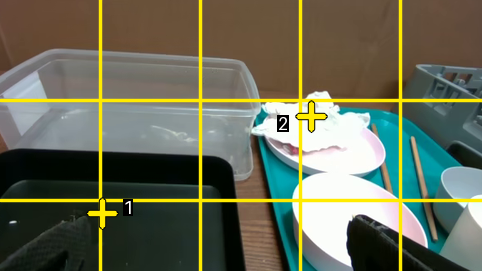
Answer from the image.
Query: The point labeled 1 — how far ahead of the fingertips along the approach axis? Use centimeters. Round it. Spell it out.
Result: Fifteen centimetres.
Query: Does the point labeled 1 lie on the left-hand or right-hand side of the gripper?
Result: Left.
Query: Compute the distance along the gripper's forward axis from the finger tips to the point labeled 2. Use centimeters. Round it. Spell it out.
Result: Thirty-two centimetres.
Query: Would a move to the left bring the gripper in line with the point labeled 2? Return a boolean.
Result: False
